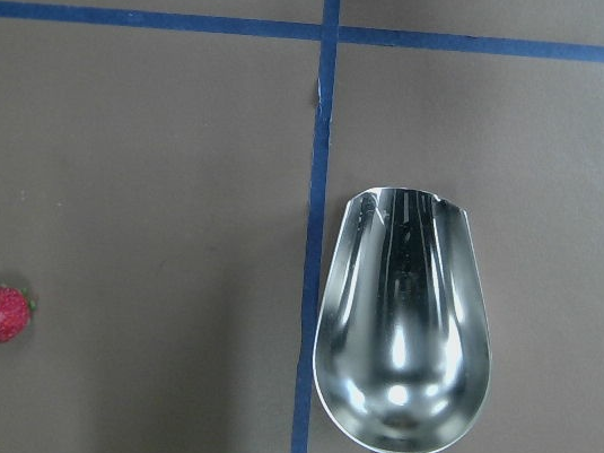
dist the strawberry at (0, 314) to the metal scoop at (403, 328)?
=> ~23.0 cm
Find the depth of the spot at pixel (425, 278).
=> ~30.6 cm
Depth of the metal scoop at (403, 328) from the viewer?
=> ~30.3 cm
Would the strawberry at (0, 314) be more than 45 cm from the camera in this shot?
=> No
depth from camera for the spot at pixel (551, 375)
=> ~32.6 cm
